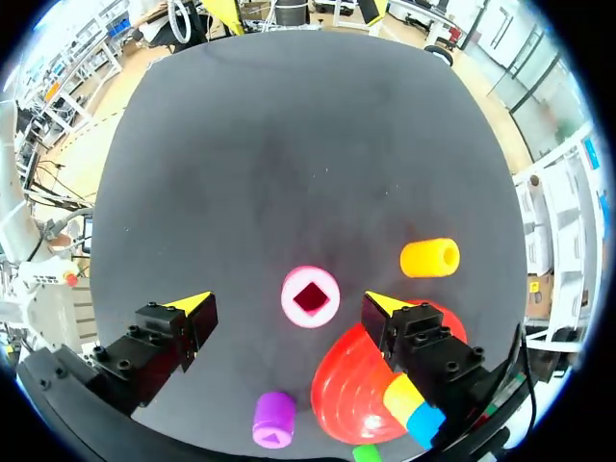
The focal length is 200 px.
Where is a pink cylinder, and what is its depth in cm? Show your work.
Position in the image: (311, 293)
Edge pixels: (281, 296), (340, 296)
Size in pixels = 340 - 281 = 59 px
Physical size ≈ 3.3 cm
Depth = focal length * physical size / size in pixels = 200 * 3.3 / 59 = 11.2 cm
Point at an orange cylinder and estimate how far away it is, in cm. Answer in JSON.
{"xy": [435, 257], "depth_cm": 12.1}
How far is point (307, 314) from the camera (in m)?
0.11
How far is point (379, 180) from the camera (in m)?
0.18
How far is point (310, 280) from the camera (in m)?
0.11
